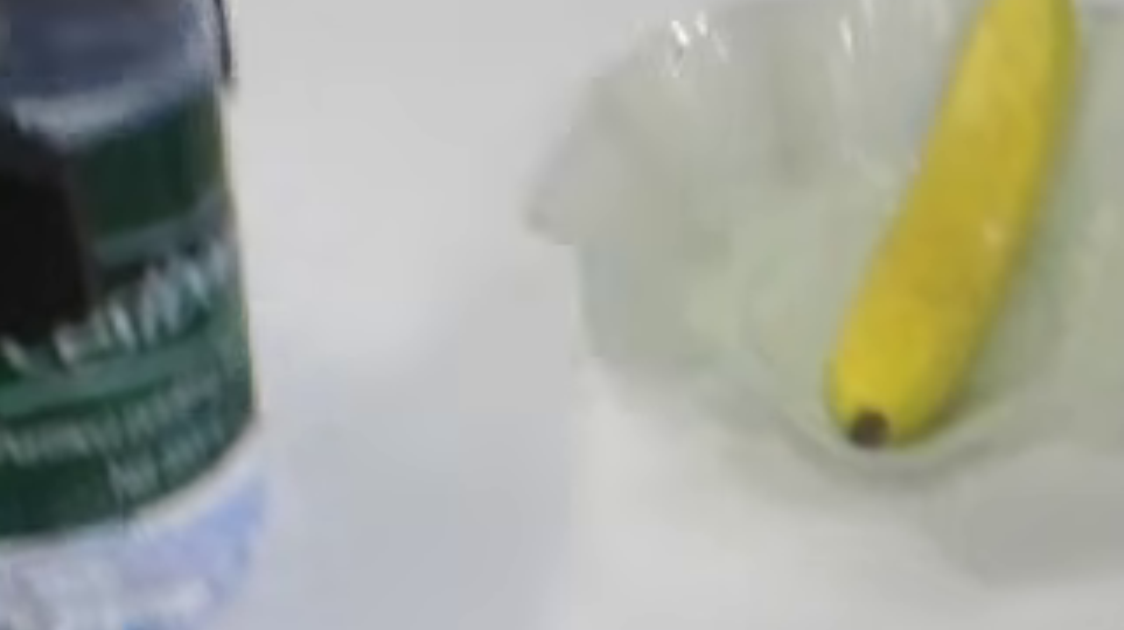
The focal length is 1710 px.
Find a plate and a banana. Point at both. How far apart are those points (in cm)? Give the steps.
Plate: at (733, 180), depth ≈ 59.2 cm
Banana: at (950, 162), depth ≈ 54.0 cm
Offset across the image ≈ 5.6 cm
Depth offset = 59.2 − 54.0 = 5.2 cm
Straight-line distance = √(offset across the image² + depth offset²) = √(5.6² + 5.2²) = 7.6 cm
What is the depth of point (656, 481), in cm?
51.2
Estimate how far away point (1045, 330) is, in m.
0.528
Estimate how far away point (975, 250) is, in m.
0.515
